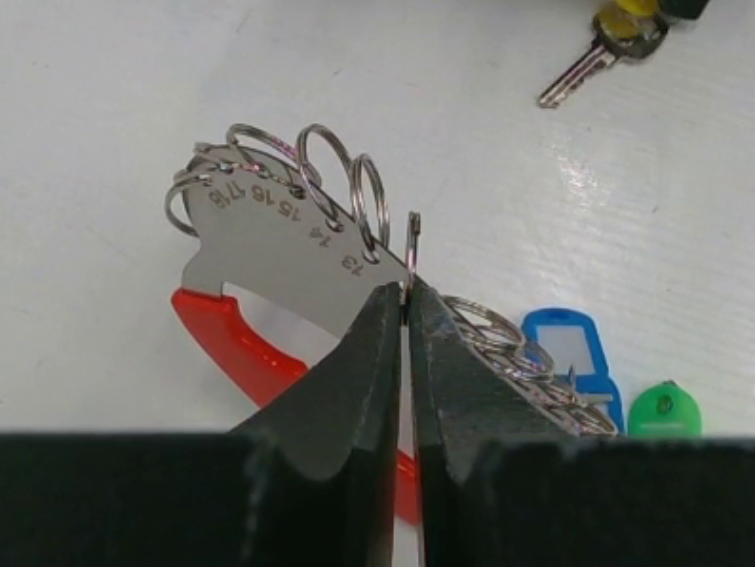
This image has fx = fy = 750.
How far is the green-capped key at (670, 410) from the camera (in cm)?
22.1
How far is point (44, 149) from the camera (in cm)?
27.1
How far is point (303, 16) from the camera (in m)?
0.278
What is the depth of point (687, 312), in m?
0.232
